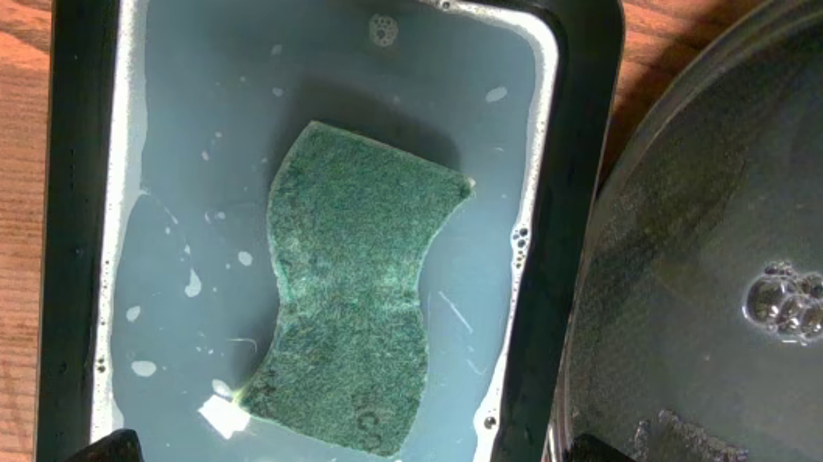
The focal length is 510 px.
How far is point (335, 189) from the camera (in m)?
0.184
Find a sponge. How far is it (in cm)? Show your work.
Position in the image: (350, 296)
Opposite edges: (311, 437), (382, 144)
Size in pixels = sqrt((382 - 311)**2 + (437 - 144)**2) = 301 px
Actual size ~ 11.3 cm
Distance = focal length * actual size / size in pixels = 510 * 11.3 / 301 = 19.1 cm
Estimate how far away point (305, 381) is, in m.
0.193
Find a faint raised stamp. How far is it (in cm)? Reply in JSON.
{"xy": [691, 442], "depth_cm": 24.4}
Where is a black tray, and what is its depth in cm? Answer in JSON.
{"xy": [581, 47], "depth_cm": 19.6}
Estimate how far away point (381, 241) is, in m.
0.190
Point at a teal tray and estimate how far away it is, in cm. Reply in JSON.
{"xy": [78, 234], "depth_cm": 18.3}
